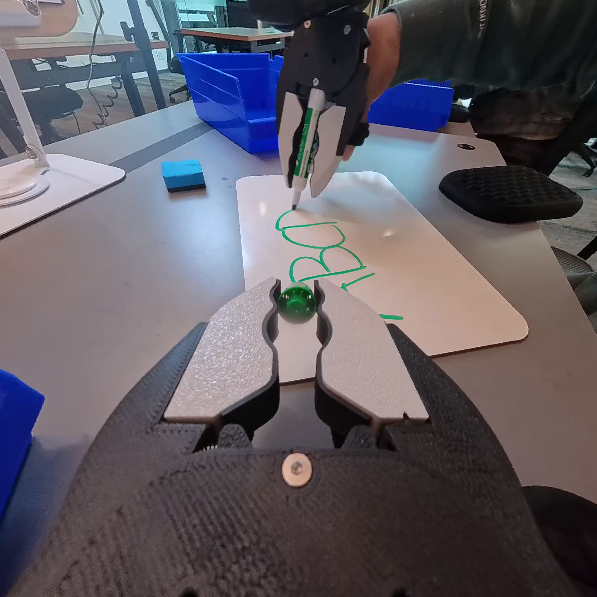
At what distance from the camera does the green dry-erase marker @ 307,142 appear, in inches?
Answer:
10.6 inches.
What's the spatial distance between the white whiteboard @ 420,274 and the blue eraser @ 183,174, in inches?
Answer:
12.5 inches.
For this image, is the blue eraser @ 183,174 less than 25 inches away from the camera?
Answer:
Yes.
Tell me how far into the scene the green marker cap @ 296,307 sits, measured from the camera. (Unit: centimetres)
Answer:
11.3 centimetres.
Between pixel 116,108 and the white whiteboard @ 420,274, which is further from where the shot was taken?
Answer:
Pixel 116,108.
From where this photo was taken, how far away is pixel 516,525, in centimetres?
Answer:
4.6 centimetres.
